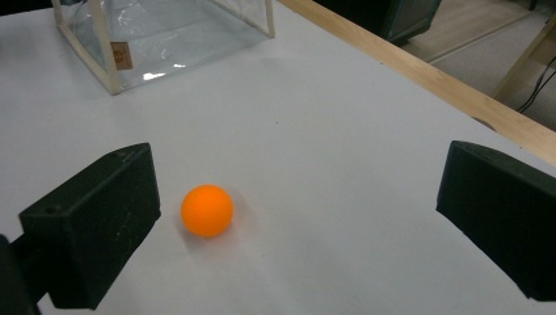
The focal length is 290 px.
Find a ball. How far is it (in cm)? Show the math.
Pixel: (206, 210)
Edges: (181, 204), (233, 217)
Apparent size = sqrt((233 - 181)^2 + (217 - 204)^2) = 54 px
Actual size ≈ 4.0 cm
Distance from the camera = focal length * actual size / apparent size = 290 * 4.0 / 54 = 21.5 cm
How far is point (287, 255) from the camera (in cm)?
22.4
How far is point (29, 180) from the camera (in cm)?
25.3
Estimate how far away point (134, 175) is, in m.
0.074
